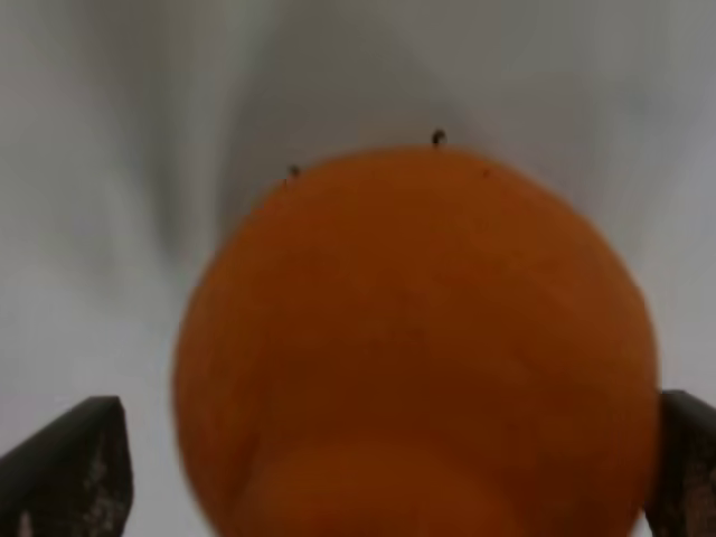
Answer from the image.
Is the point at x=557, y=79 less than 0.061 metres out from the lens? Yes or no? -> No
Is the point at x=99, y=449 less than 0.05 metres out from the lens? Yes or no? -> No
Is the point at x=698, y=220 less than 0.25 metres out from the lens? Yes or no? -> Yes
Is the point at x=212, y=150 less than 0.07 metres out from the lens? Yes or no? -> No
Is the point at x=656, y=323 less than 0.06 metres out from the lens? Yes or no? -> No
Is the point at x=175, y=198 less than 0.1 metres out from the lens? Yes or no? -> No
